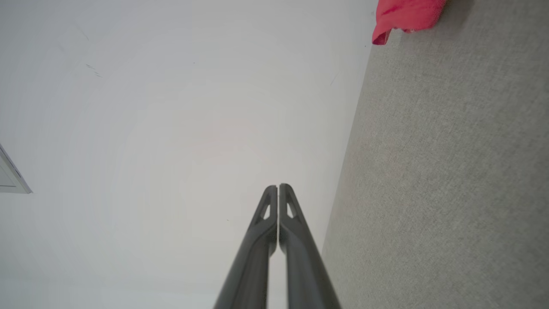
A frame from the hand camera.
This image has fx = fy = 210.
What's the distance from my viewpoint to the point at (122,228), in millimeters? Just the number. 714
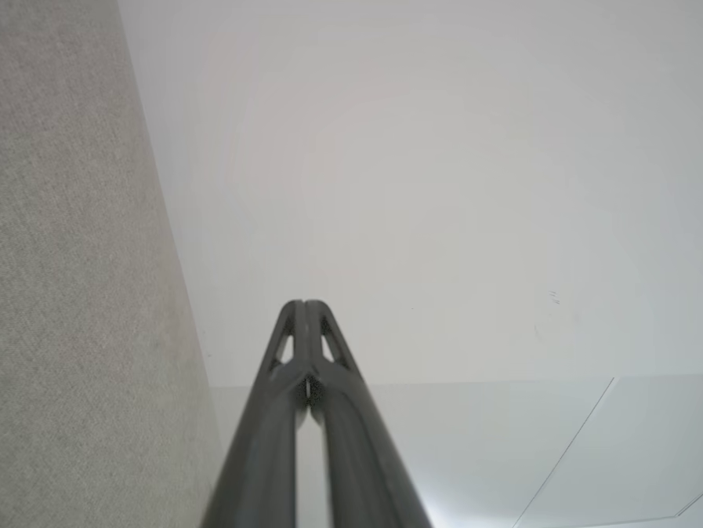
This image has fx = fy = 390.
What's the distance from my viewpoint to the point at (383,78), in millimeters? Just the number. 485
